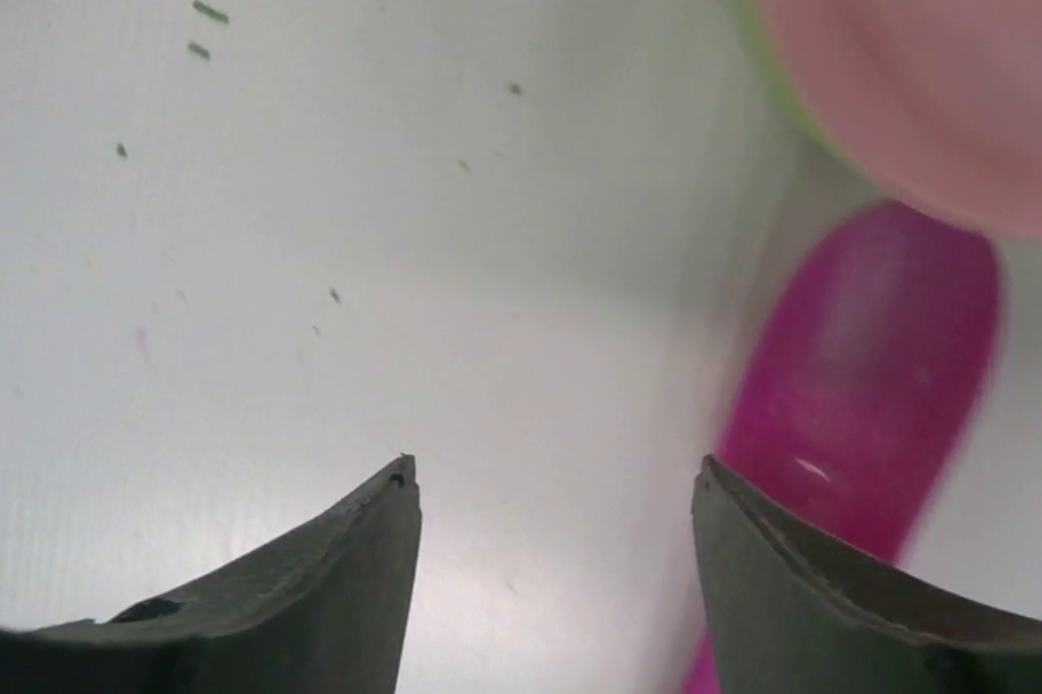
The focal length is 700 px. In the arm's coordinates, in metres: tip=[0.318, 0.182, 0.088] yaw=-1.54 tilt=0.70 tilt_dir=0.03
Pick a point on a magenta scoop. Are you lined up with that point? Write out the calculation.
Magenta scoop: pixel (868, 362)
Going straight down, the gripper lands at: (558, 395)
Offset right in the image ≈ 0.098 m
Offset up in the image ≈ 0.013 m
Image right, in the arm's axes = (cos(yaw), sin(yaw)) = (cos(-1.54), sin(-1.54)) = (0.031, -1.000)
Image up, in the arm's axes = (-sin(yaw), cos(yaw)) = (1.000, 0.031)
Move = offset right * image right + offset up * image up = 0.098 * (0.031, -1.000) + 0.013 * (1.000, 0.031) = (0.016, -0.098) m
Goal = tip + move = (0.318, 0.182) + (0.016, -0.098) = (0.334, 0.084) m
Length of the move = sqrt(0.016^2 + (-0.098)^2) = 0.099 m
Lined up (within 0.02 m)? 0.099 >= 0.02, so no
